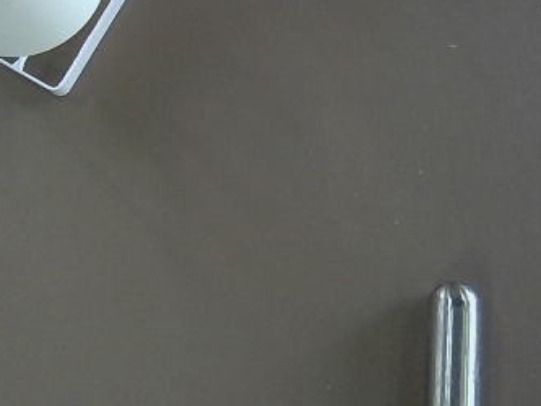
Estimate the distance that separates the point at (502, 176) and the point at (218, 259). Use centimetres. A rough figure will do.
15 centimeters
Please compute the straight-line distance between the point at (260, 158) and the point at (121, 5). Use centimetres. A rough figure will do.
11 centimeters
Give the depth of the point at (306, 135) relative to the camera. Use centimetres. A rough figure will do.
39 centimeters
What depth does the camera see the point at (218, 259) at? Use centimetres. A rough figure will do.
38 centimeters
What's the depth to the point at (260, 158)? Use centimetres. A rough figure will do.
38 centimeters
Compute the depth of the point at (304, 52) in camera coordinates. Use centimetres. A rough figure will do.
39 centimeters
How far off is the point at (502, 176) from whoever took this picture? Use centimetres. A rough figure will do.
38 centimeters
